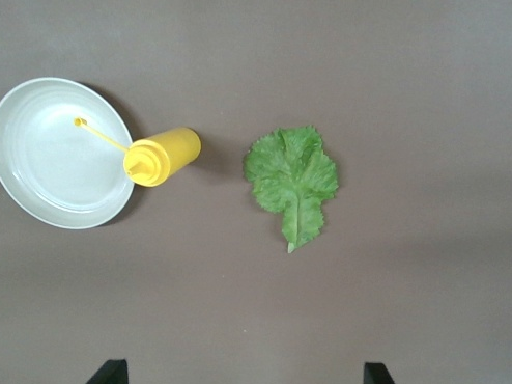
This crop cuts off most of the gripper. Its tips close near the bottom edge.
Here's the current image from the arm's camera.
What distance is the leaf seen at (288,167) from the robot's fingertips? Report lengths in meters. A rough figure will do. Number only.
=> 0.38
